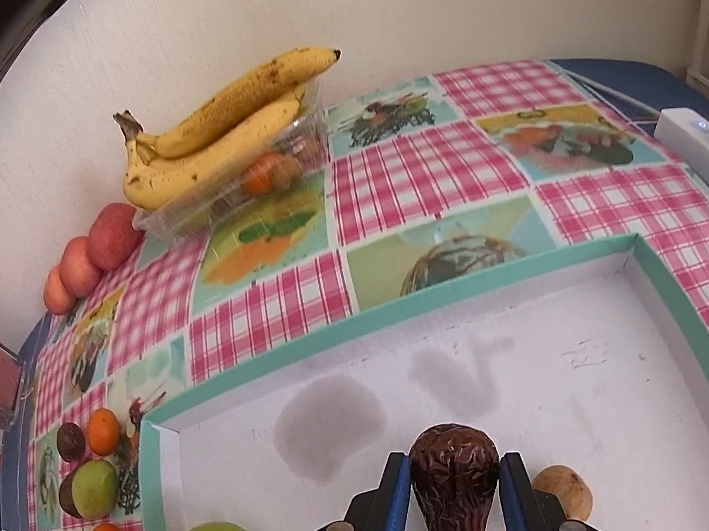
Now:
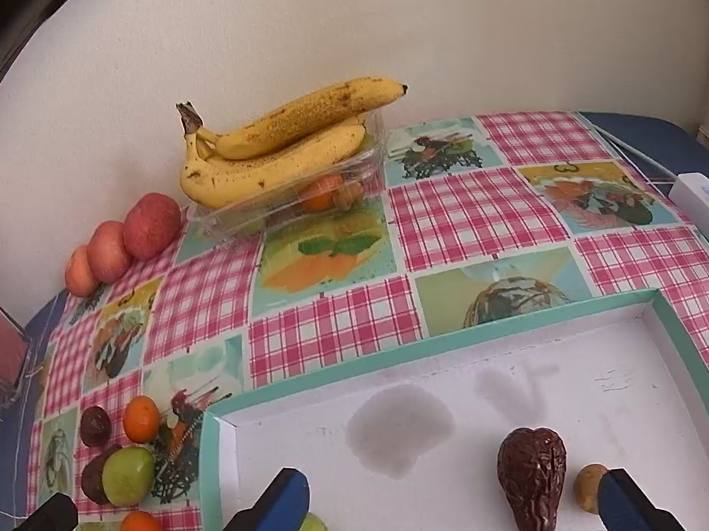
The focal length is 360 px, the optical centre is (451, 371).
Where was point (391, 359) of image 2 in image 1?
[307, 348]
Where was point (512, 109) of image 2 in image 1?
[472, 64]
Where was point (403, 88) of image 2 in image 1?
[335, 53]
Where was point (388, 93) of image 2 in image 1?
[318, 61]
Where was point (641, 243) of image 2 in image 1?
[620, 184]
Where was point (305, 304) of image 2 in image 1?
[238, 295]
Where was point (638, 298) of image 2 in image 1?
[614, 247]
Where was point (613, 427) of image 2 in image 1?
[587, 414]
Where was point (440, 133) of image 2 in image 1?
[392, 96]
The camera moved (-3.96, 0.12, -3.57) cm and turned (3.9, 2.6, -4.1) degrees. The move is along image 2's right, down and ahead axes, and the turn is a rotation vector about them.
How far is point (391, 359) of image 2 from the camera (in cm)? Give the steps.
Same point in image 1: (307, 348)
Lens distortion: too large to triangulate
Depth by eye ≈ 18.5 cm
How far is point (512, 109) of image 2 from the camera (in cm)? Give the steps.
Same point in image 1: (472, 64)
Lens distortion: too large to triangulate
Depth by eye ≈ 34.5 cm
